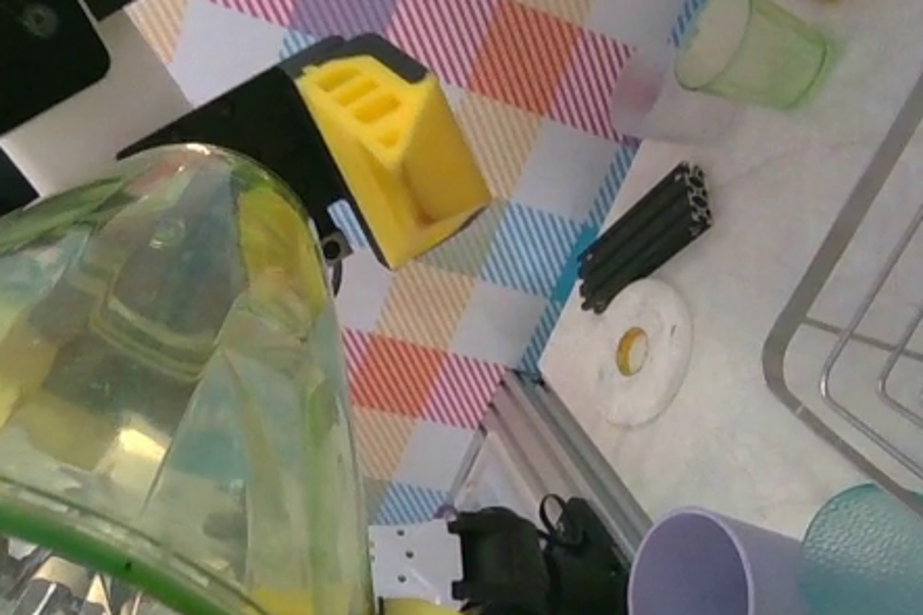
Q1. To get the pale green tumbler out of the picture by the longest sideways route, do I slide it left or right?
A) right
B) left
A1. B

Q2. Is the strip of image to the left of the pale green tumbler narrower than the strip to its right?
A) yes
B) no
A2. B

